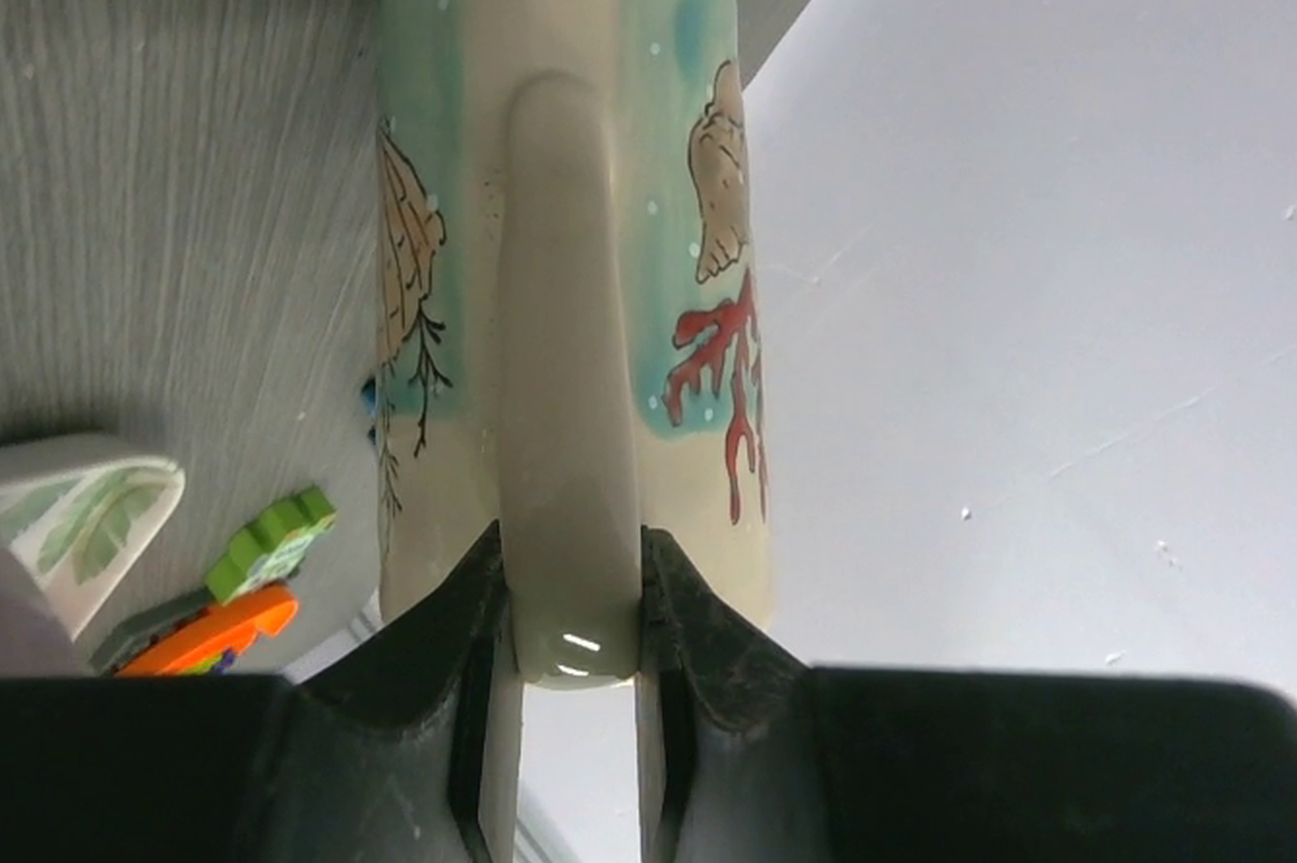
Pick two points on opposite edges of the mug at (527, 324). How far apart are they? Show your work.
Actual span ≈ 7.4 cm
Edges: (377, 328), (755, 319)
Span in pixels = √((755 - 377)² + (328 - 319)²) = 378 px
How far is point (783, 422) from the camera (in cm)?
48.7
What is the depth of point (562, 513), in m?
0.121
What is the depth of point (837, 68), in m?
0.382
